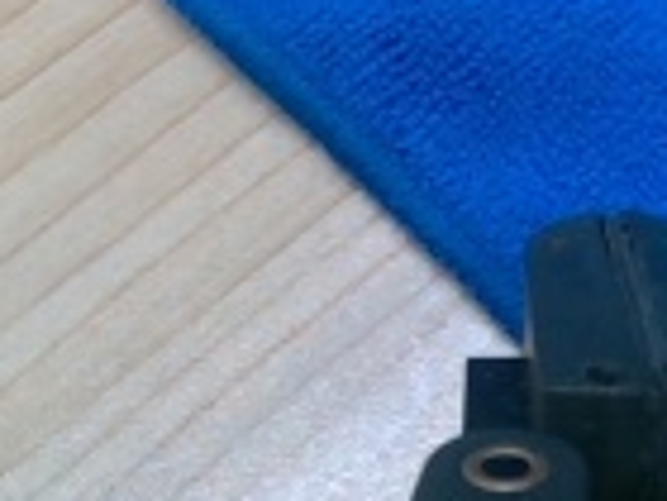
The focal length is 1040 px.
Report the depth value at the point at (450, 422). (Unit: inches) About 5 in from the camera.
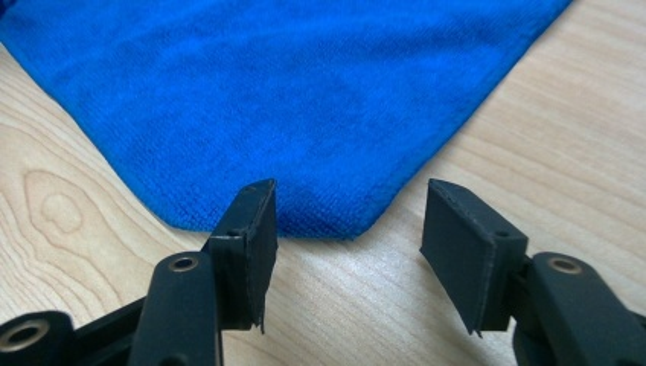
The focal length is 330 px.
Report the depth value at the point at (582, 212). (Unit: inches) About 4 in from the camera.
